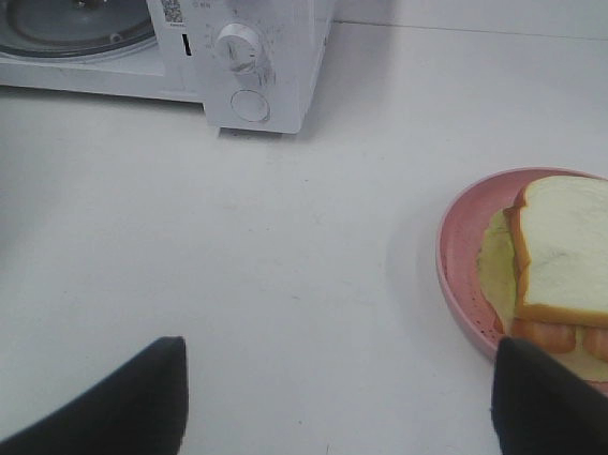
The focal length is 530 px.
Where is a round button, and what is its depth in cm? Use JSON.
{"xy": [249, 104], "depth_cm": 50.1}
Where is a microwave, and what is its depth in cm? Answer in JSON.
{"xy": [241, 58], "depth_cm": 44.5}
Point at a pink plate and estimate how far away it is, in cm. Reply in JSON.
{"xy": [465, 220], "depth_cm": 45.2}
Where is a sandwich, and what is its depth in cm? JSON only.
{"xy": [575, 278], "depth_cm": 37.5}
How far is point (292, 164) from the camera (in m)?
0.521
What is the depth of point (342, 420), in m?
0.361
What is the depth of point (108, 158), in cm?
52.2
